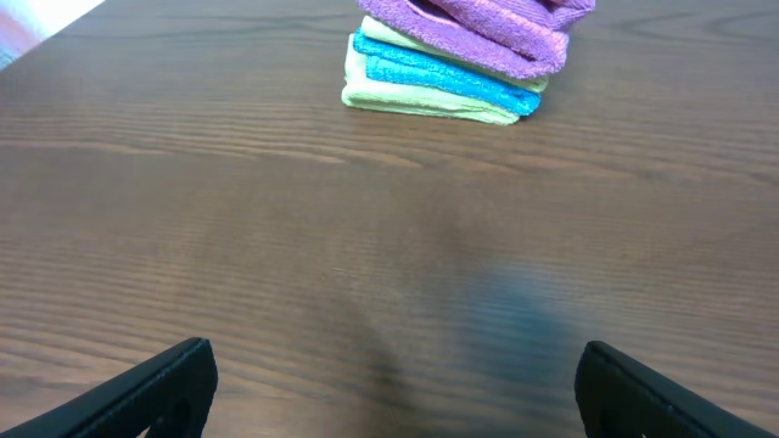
The up/down offset of the pale green cloth at (377, 31) from the tool axis, in the end effector's frame, is 6.9 cm up.
The camera sees the blue cloth at (396, 65) at a depth of 32.1 cm.
The TCP must translate sideways to align with the blue cloth at (396, 65), by 0.3 cm to the right.
The TCP must translate sideways to align with the pale green cloth at (377, 31), by 1.1 cm to the left.
